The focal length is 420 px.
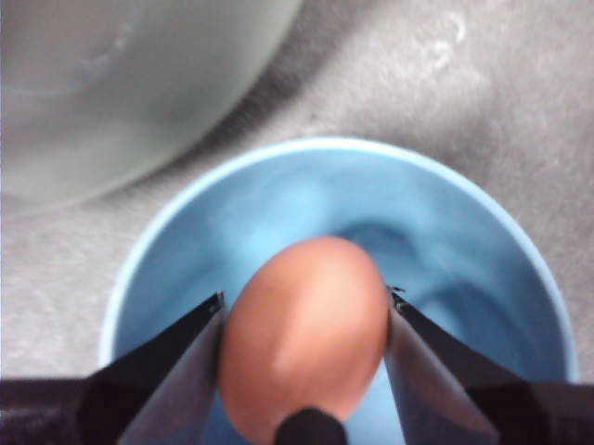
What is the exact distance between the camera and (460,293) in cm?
13.5

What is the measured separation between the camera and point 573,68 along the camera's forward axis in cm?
15.8

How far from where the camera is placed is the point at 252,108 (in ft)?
0.560

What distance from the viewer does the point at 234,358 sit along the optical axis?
10.4 centimetres

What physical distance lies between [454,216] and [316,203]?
43mm

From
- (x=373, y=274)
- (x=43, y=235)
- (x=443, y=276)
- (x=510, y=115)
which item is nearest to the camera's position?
(x=373, y=274)

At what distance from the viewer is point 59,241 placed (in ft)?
0.591

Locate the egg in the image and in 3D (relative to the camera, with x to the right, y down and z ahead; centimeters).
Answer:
(304, 333), at (0.0, 2.7, 9.9)

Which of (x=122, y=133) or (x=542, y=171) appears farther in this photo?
(x=542, y=171)

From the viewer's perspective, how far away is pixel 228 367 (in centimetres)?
10.5

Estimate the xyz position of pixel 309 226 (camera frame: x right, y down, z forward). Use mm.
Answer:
(2, 2, 145)

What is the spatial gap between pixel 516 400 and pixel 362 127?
0.120 m

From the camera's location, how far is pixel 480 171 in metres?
0.159

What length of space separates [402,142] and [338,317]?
0.284 ft

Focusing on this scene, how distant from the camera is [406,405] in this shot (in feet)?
0.350

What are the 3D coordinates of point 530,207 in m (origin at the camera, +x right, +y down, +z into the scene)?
(0.084, -0.005, 0.156)

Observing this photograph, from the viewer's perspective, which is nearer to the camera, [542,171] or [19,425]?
[19,425]
